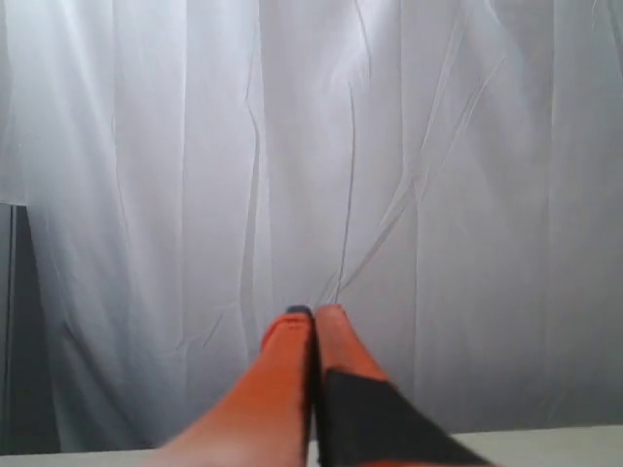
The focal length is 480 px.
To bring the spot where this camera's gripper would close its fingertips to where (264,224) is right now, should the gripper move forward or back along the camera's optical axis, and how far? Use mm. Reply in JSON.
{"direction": "forward", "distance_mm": 661}

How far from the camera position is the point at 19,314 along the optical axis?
2.721 feet

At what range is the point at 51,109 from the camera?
0.76 meters

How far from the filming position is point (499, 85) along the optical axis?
0.79 metres

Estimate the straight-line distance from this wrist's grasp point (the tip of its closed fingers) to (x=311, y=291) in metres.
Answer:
0.69

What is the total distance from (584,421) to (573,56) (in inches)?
25.18

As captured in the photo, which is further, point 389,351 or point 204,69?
point 389,351

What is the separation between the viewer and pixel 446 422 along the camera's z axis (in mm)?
852

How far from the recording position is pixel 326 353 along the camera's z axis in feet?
0.30

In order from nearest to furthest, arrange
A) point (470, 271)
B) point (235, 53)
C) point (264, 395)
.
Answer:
point (264, 395), point (235, 53), point (470, 271)

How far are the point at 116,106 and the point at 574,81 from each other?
73.7 cm

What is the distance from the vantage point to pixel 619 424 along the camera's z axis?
34.55 inches

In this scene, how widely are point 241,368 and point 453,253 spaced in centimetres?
40.4

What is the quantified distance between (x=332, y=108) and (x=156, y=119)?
280 millimetres

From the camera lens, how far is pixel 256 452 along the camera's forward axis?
61 millimetres

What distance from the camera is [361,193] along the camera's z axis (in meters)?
0.79

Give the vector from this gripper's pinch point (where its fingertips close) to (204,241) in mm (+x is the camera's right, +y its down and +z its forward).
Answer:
(-172, 17, 660)

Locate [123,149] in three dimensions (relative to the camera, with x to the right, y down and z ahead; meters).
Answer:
(-0.296, -0.099, 0.763)

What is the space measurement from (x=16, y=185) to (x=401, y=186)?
0.63 m

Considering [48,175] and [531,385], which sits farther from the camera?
[531,385]

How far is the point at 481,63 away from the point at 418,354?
49.7cm

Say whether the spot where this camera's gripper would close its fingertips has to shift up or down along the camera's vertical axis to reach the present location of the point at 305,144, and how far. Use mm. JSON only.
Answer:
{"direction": "up", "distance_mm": 141}

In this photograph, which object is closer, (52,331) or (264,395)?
(264,395)

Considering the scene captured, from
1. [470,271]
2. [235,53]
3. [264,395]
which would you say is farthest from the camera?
[470,271]

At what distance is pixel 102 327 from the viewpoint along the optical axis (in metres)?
0.81

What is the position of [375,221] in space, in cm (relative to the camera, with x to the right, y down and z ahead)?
(10.9, 1.6, 79.5)

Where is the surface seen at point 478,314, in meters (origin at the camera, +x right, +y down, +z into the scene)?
(0.291, 0.177, 0.831)
